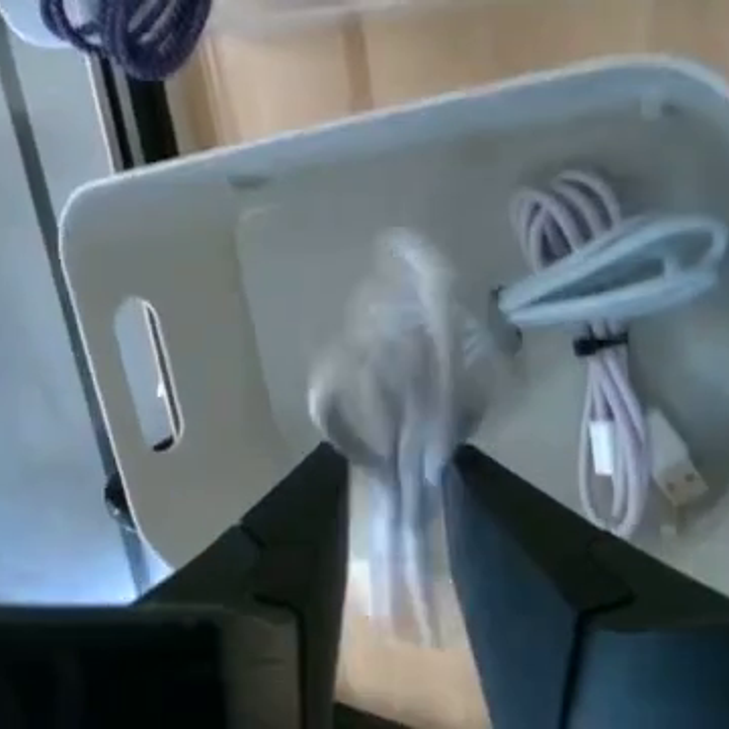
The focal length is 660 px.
Input: How far off is the white bin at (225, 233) from the fingertips in each gripper direction? Reply in plain English.
Output: Approximately 54 mm to the left, 19 mm up and 153 mm forward.
